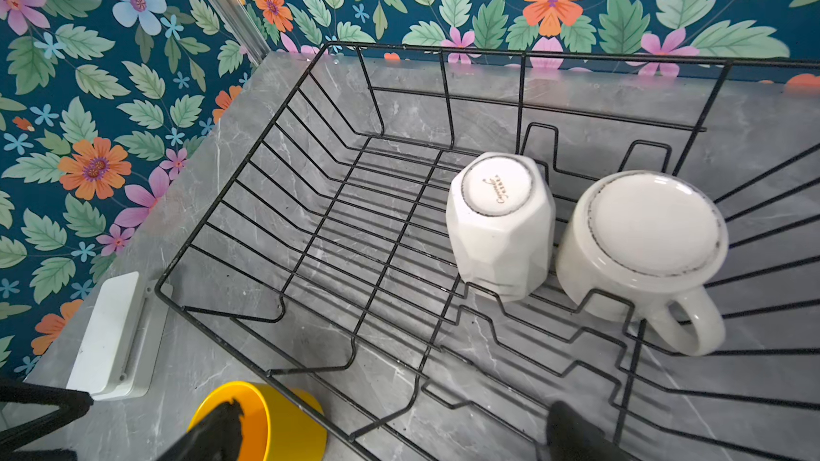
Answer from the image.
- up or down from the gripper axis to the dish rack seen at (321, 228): down
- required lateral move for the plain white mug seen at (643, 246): right
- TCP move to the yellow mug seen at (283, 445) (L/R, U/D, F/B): left: 8.1cm / down: 16.2cm / forward: 9.2cm
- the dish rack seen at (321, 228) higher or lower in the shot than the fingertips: higher
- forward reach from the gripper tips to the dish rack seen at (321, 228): 32.5cm
